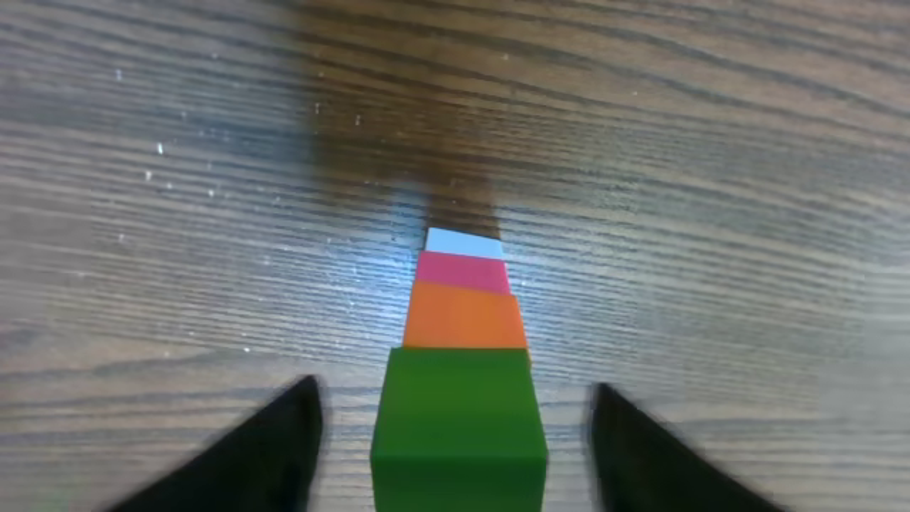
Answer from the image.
Query: Suppose you drive the end effector forward by 18 mm. Would you still come up short of the pink cube near [465, 270]?
Result: yep
Query: Could you estimate how far the orange cube near [465, 316] is from the fingertips of the gripper? I need it in millimetres.
Result: 19 mm
Query: To get my fingers lined up with the green cube near [458, 418], which way and how far do I move sideways? I need it in millimetres.
Result: right: 1 mm
